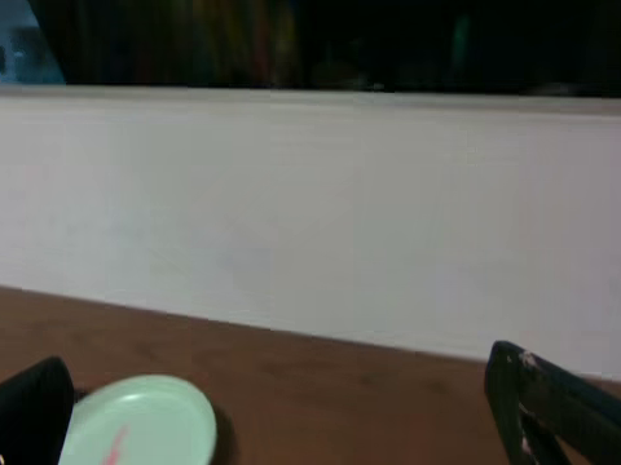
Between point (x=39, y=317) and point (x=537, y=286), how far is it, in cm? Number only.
76.8
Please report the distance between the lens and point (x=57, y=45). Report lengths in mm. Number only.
627
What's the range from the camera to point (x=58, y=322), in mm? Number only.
649
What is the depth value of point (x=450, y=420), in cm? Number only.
52.7
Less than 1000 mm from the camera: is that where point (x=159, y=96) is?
Yes
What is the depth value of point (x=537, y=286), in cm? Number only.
60.4
